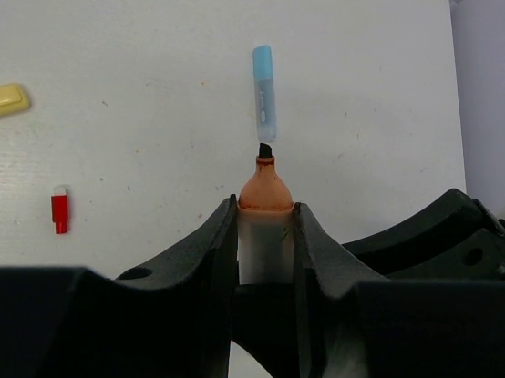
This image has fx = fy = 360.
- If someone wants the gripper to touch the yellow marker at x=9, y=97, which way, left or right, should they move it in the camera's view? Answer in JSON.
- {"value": "left"}
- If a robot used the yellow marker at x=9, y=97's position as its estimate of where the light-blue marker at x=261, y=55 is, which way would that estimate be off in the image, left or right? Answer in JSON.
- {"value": "left"}
